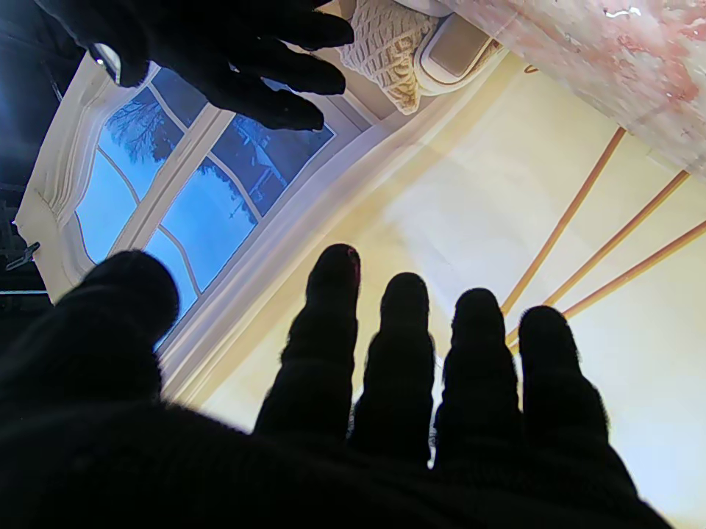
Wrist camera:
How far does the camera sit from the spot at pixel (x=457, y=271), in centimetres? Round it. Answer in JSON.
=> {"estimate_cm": 64}
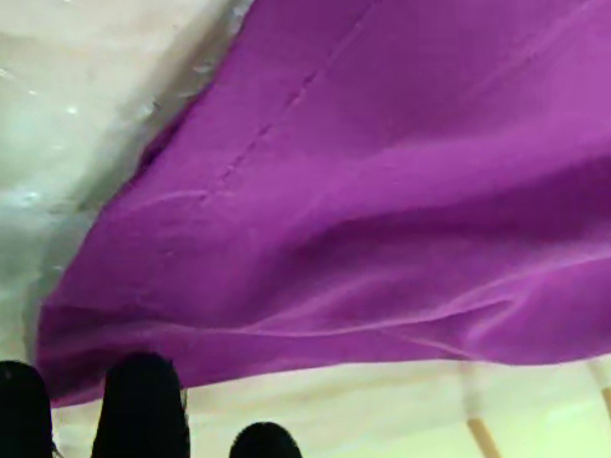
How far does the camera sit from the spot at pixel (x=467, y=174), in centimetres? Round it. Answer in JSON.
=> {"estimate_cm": 11}
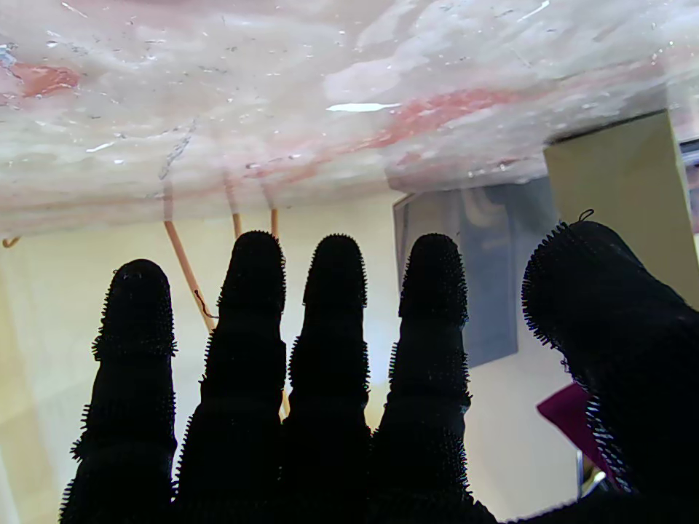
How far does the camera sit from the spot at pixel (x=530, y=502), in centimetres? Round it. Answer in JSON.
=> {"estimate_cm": 105}
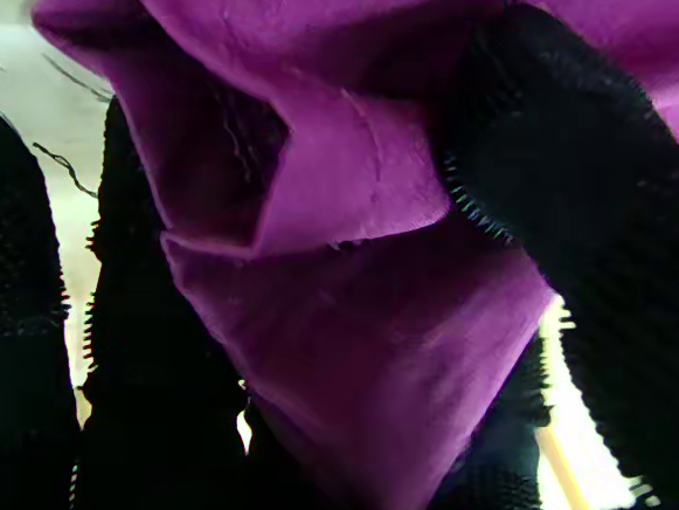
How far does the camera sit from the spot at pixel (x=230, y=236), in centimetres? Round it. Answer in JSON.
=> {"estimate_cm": 8}
